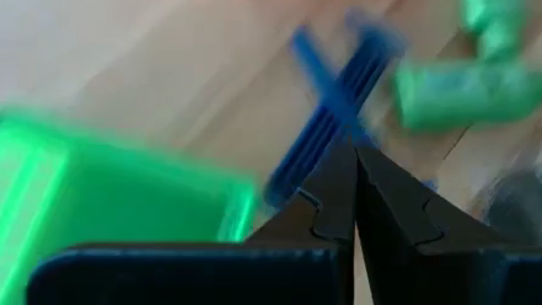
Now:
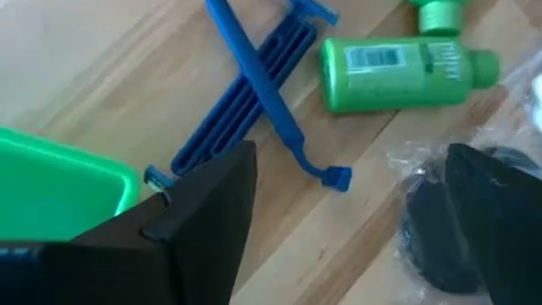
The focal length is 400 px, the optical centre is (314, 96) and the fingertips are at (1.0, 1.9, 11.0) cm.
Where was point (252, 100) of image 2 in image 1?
[334, 124]
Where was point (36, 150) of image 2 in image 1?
[156, 170]
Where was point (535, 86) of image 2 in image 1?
out of view
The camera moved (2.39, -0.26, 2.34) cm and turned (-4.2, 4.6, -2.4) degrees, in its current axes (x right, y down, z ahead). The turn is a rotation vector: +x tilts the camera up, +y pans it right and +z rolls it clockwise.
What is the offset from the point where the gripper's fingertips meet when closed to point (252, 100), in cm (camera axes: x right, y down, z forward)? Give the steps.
Match in image 1: (334, 124)
Lens distortion: small
With the camera's turn undone = (334, 124) rotated by (4.2, -4.6, 2.4) degrees = (301, 95)
Parallax in x = 301 - 252 = 49 px
Pixels from centre = 301 - 314 = -13 px
Depth = (focal length · move right - pixels from centre · move ahead) / parallax = (400 · 2.39 - (-13) · 2.34) / 49 = (956 - (-30.42)) / 49 = 986.42 / 49 = 20.1 cm
Right of the camera = (x - centre x) · depth / focal length = (252 - 314) · 20.1 / 400 = -3.1 cm
Down from the camera = (y - centre y) · depth / focal length = (100 - 96) · 20.1 / 400 = 0.2 cm
Offset = (right, down, depth) - fingertips = (-3.1, 0.2, 20.1) - (1.0, 1.9, 11.0) = (-4.1, -1.7, 9.1) cm
If I closed now, would that point be between the fingertips? no
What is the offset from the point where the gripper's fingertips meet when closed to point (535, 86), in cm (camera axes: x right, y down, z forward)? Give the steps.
Match in image 1: out of view, so can't triangulate
Estimated depth ≈ 23.9 cm
Right of the camera = (x - centre x) · depth / focal length = (535 - 314) · 23.9 / 400 = 13.2 cm
Down from the camera = (y - centre y) · depth / focal length = (86 - 96) · 23.9 / 400 = -0.6 cm
Offset = (right, down, depth) - fingertips = (13.2, -0.6, 23.9) - (1.0, 1.9, 11.0) = (12.2, -2.5, 12.9) cm
If I closed now, would that point be between the fingertips? no
